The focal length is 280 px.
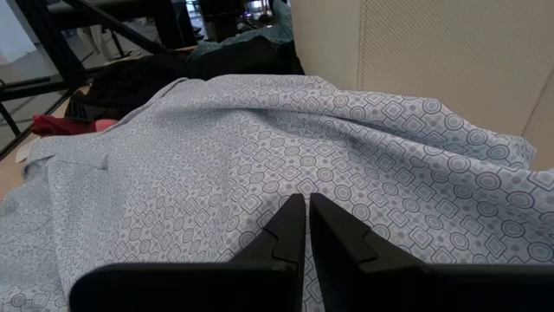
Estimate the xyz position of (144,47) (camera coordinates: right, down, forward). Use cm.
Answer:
(-30.9, -25.3, 64.2)

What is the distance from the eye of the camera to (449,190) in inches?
4.47

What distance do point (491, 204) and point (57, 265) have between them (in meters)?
0.26

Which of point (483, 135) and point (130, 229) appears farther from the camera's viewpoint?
point (130, 229)

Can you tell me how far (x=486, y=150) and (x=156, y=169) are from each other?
0.19 m

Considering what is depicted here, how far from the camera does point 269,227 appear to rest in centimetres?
7.6

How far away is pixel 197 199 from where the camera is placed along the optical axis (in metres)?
0.16

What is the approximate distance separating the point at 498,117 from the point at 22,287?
1.274 feet

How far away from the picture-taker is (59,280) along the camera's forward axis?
0.613ft

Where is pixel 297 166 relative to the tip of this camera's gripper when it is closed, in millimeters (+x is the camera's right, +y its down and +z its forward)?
(-1, -14, 28)

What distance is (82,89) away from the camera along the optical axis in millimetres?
643

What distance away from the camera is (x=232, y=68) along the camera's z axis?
379mm

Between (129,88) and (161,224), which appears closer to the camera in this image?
(161,224)

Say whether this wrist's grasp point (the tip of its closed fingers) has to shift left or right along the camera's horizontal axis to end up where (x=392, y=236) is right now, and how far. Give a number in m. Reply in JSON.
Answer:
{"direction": "right", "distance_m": 0.036}

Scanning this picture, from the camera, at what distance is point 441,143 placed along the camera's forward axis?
4.81 inches

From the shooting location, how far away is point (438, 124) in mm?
121

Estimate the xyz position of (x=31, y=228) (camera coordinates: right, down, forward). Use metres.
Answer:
(-0.209, 0.060, 0.234)

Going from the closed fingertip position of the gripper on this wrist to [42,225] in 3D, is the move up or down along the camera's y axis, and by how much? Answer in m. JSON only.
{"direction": "down", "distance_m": 0.040}

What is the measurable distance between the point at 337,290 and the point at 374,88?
181 mm

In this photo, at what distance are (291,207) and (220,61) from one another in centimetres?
35.6

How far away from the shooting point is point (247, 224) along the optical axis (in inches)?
5.03

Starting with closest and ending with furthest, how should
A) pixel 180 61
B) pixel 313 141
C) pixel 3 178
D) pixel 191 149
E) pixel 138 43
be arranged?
pixel 313 141 → pixel 191 149 → pixel 3 178 → pixel 180 61 → pixel 138 43

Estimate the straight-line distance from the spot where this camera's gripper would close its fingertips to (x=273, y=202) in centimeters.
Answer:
2.4

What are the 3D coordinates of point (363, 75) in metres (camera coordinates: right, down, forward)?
(0.065, -0.062, 0.213)

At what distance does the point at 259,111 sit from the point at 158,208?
8.6 centimetres

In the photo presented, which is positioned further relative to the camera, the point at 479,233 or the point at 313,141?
the point at 313,141

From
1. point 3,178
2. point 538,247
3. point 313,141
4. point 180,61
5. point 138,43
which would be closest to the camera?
point 538,247
